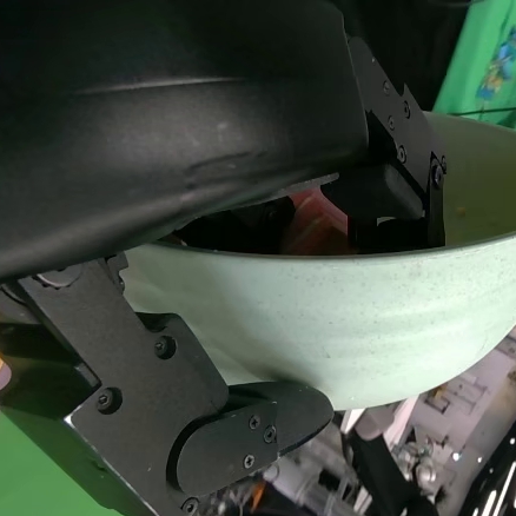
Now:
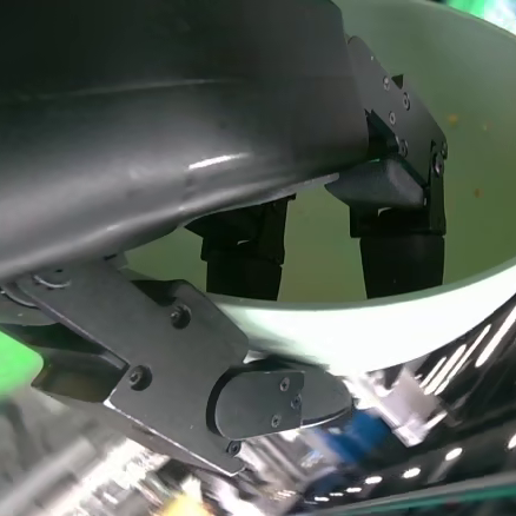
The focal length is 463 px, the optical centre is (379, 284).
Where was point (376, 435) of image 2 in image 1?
out of view
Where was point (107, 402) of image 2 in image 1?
on the gripper
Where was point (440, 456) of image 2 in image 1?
out of view
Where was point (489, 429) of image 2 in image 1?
out of view
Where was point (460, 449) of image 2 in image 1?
out of view
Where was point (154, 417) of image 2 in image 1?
on the gripper
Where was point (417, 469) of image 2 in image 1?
out of view
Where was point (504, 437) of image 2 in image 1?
out of view
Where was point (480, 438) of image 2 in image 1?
out of view
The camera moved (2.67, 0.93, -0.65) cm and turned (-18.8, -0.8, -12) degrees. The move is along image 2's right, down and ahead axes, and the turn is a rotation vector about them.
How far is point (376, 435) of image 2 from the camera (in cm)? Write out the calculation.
In image 1: out of view, so can't triangulate
Depth ≈ 653.9 cm
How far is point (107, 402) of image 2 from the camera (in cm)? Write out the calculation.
In image 1: it moves with the camera, so can't triangulate
Depth ≈ 7.4 cm
